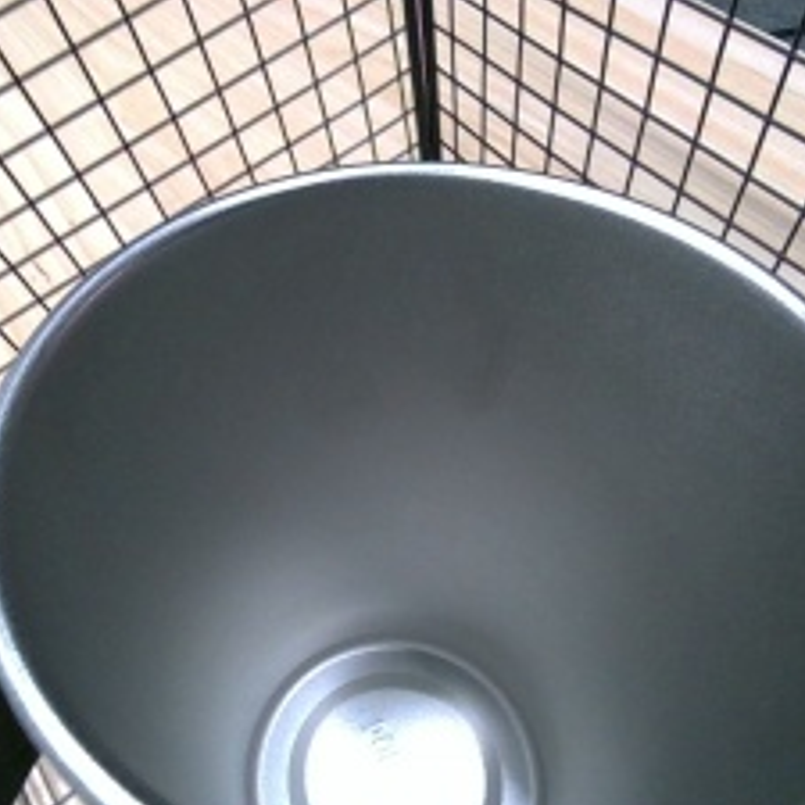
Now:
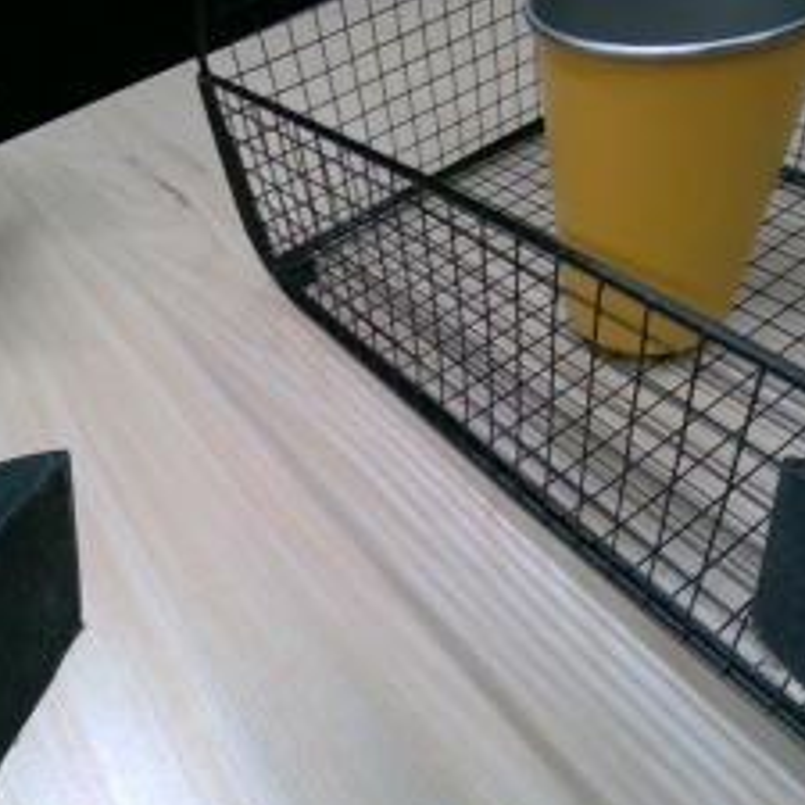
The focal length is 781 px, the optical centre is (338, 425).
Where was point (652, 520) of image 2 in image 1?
out of view
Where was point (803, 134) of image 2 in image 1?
hidden
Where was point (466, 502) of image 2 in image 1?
out of view
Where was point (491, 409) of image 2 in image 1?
out of view
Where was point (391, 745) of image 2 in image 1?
out of view
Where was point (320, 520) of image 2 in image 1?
out of view
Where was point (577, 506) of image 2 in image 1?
out of view
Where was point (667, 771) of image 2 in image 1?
out of view
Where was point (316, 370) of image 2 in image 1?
out of view
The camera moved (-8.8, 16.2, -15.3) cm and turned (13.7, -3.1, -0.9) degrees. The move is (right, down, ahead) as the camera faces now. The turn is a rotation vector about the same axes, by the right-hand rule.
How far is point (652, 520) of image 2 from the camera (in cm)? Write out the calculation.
In image 1: out of view, so can't triangulate
Estimated depth ≈ 23.9 cm
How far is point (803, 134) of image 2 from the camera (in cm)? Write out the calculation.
In image 1: hidden, so can't triangulate
Estimated depth ≈ 36.5 cm
